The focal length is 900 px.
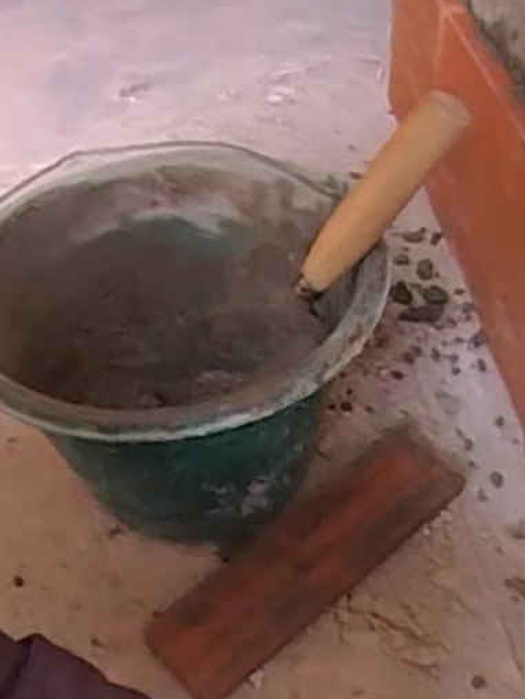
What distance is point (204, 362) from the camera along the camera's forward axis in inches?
27.78

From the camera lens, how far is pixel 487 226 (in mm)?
727

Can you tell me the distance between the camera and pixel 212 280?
689 millimetres

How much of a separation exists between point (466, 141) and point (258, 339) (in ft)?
0.692

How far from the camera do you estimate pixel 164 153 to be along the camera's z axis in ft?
2.146

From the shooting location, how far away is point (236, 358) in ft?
2.308

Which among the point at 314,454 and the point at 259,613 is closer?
the point at 259,613

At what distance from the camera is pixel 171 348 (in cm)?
70.3

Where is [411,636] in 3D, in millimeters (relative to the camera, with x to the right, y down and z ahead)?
(91, 176, 540)

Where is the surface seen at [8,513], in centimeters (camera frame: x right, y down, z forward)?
(-18.8, 12.2, 65.6)

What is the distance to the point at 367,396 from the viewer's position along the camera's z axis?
0.707m

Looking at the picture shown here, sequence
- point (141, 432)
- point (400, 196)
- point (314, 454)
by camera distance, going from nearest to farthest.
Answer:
point (141, 432)
point (400, 196)
point (314, 454)

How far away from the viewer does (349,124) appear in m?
1.059

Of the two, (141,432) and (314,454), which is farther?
(314,454)

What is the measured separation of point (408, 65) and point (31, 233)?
465 millimetres

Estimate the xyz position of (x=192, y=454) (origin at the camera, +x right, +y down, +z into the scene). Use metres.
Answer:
(-0.040, 0.060, 0.507)

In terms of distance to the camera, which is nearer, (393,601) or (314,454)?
(393,601)

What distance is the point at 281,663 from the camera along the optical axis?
541 millimetres

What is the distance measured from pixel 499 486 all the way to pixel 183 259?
284 mm

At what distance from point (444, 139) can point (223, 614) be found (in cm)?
30.6

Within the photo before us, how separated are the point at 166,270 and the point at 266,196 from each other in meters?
0.099

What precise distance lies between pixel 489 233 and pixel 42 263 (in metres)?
0.344

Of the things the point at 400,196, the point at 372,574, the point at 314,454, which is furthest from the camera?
the point at 314,454
